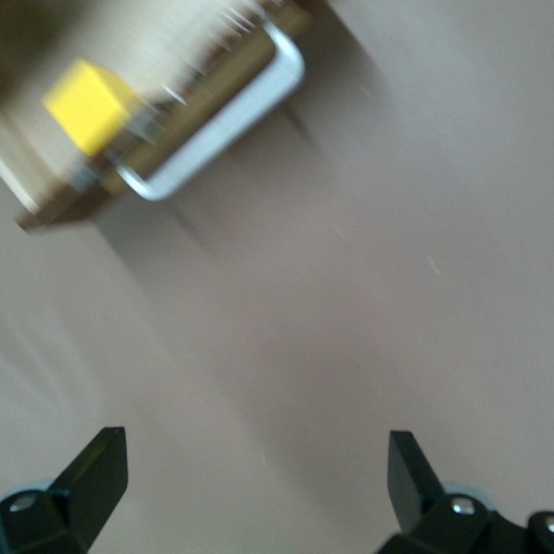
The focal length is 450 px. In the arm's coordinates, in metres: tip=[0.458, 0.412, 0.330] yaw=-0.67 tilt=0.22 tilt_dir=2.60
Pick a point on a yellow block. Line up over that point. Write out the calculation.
Yellow block: at (92, 103)
Where the gripper would land: (344, 288)
Gap right in the picture ~ -0.176 m
Gap up in the picture ~ 0.169 m
Picture right, in the arm's axes = (cos(yaw), sin(yaw)) = (cos(-0.67), sin(-0.67)) = (0.784, -0.621)
Picture up, in the arm's axes = (-sin(yaw), cos(yaw)) = (0.621, 0.784)
Move = gap right * picture right + gap up * picture up = -0.176 * (0.784, -0.621) + 0.169 * (0.621, 0.784) = (-0.033, 0.242) m
New position = tip + move = (0.458, 0.412) + (-0.033, 0.242) = (0.425, 0.654) m
Distance to move = sqrt((-0.033)**2 + 0.242**2) = 0.244 m
Already lined up (within 0.02 m)? 0.244 >= 0.02, so no
